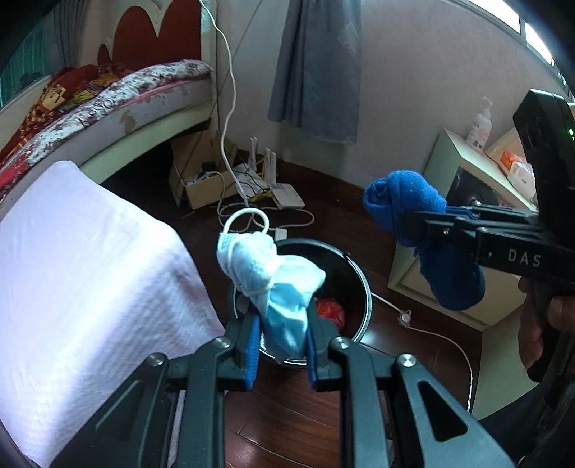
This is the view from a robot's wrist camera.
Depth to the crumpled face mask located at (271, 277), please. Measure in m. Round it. 0.10m
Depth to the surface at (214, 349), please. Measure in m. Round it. 0.07m
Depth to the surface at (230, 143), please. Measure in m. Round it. 0.80m
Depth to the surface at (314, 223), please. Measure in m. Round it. 0.81m
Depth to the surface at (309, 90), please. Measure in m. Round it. 0.52m
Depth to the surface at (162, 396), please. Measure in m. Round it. 0.05m
